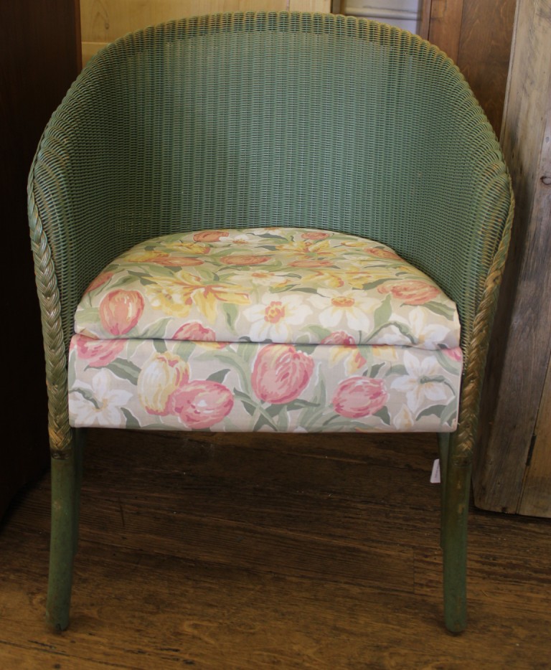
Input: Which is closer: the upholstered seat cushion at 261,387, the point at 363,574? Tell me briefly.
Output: The upholstered seat cushion at 261,387 sits closer.
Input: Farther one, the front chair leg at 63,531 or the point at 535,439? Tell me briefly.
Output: The point at 535,439 is the more distant one.
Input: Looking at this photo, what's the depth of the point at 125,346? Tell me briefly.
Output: Maybe 1.17 metres.
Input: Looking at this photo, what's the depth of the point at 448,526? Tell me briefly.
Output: Depth: 1.25 metres.
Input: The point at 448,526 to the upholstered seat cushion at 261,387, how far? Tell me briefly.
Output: About 0.29 metres apart.
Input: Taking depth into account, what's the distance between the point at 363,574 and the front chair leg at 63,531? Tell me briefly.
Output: Best guess: 0.40 metres.
